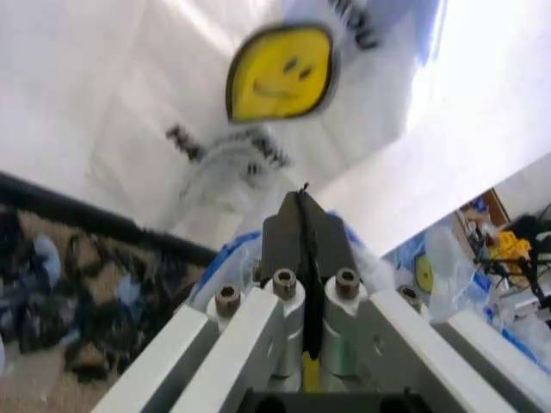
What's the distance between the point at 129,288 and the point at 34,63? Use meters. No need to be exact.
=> roughly 0.29 m
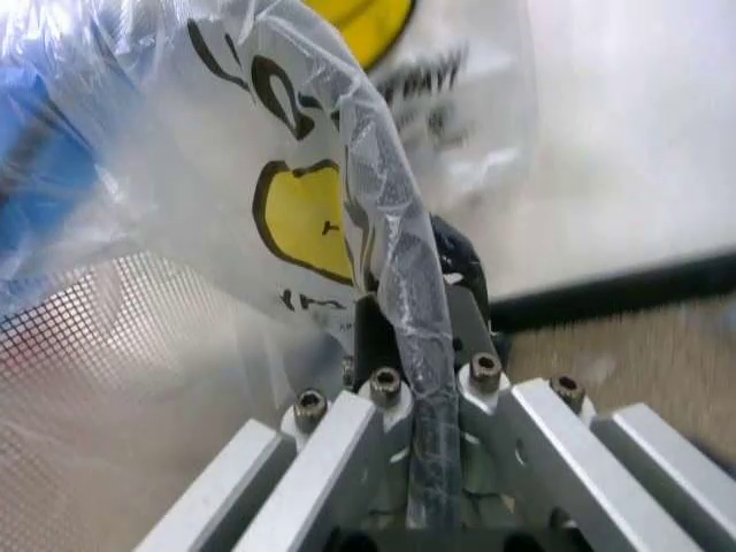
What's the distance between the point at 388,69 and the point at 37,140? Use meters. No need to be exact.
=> roughly 0.28 m
